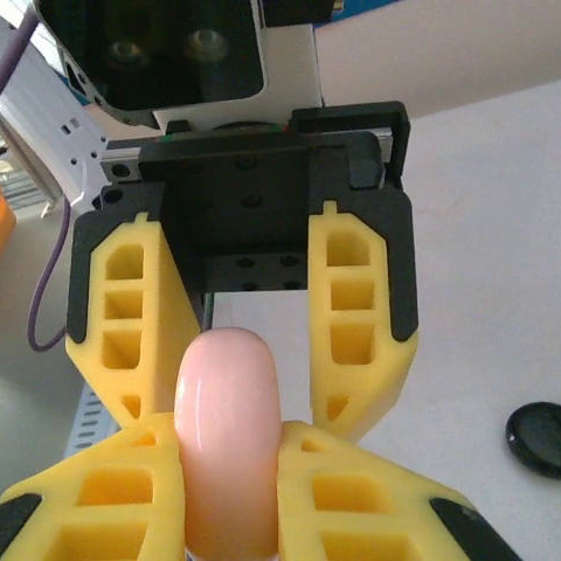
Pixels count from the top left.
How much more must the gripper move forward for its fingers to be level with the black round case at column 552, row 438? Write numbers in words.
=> Six inches
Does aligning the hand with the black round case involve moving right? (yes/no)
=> Yes
